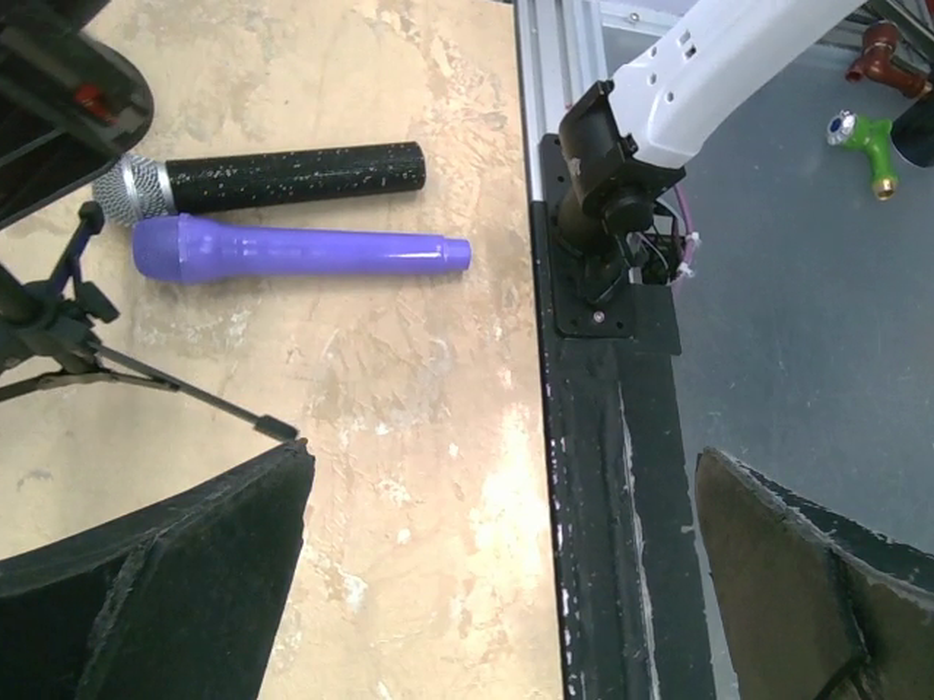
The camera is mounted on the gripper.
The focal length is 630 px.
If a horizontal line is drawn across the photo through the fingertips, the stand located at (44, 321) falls above it.
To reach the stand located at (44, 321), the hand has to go left.
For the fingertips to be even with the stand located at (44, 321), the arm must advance 119 mm.
